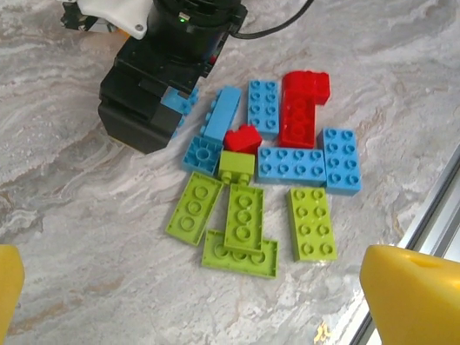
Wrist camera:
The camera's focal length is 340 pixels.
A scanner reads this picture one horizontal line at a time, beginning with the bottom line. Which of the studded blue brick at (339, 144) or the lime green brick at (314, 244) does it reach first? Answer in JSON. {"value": "the lime green brick"}
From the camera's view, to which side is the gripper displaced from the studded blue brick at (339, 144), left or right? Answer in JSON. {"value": "left"}
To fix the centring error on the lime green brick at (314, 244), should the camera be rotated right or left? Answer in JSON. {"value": "right"}
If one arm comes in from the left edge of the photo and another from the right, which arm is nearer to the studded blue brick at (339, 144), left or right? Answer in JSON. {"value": "right"}
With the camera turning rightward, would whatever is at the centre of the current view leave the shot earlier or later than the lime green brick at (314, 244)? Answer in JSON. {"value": "earlier"}
